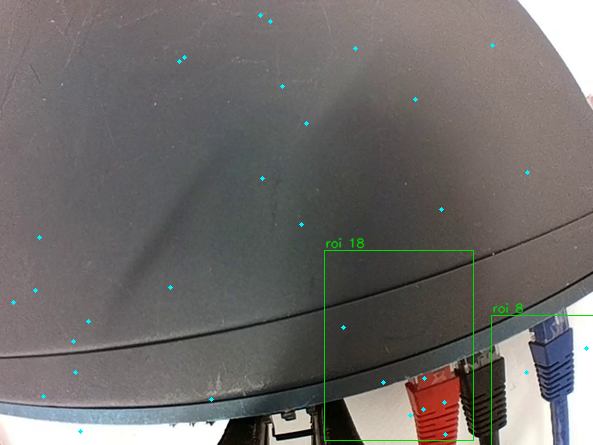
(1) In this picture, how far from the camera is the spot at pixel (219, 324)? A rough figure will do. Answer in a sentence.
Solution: The camera's distance to the spot at pixel (219, 324) comes out to 73 mm.
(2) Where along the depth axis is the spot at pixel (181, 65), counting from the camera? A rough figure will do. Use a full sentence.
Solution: The depth at the spot at pixel (181, 65) is 97 mm.
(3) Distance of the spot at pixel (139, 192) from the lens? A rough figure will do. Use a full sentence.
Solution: By my estimate, the spot at pixel (139, 192) is 85 mm from the camera.
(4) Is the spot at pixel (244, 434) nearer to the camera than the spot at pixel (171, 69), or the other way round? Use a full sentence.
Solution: The nearer to the camera, of the spot at pixel (171, 69) and the spot at pixel (244, 434), is the spot at pixel (244, 434).
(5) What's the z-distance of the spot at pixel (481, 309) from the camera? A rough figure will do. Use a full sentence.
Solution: Relative to the camera, the spot at pixel (481, 309) sits at a depth of 69 mm.
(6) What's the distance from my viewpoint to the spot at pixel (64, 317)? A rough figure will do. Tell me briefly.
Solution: The spot at pixel (64, 317) sits 76 mm from the camera.
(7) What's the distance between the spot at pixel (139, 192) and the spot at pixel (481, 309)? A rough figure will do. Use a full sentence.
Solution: Going straight from the spot at pixel (139, 192) to the spot at pixel (481, 309) covers 99 mm.
